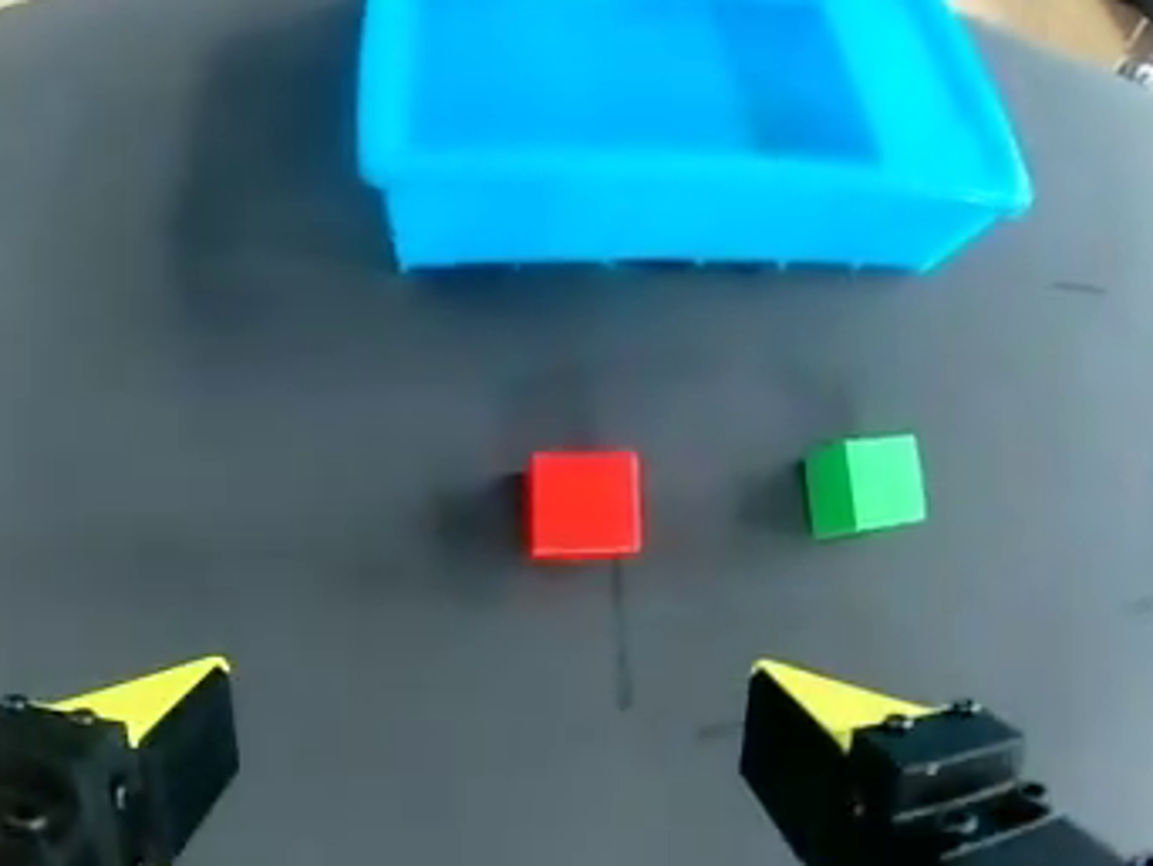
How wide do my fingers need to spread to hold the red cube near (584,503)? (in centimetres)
3.4

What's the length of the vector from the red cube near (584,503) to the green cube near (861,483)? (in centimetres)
9.0

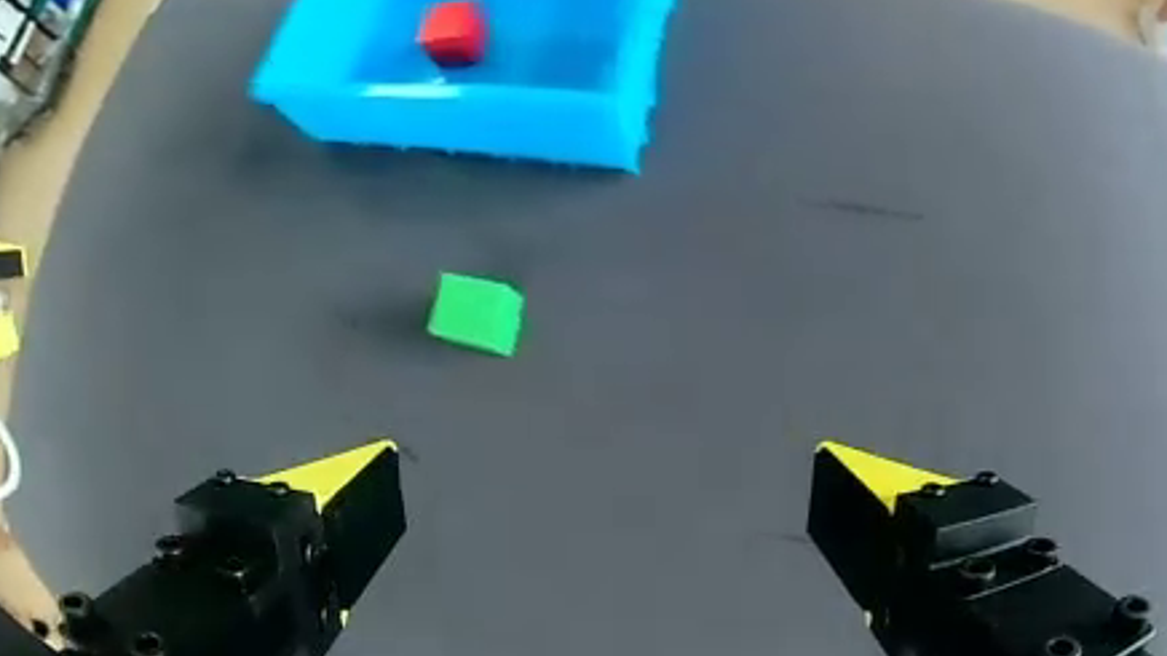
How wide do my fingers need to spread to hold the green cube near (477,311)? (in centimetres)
4.1

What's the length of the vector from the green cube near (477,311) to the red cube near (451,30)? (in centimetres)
16.9

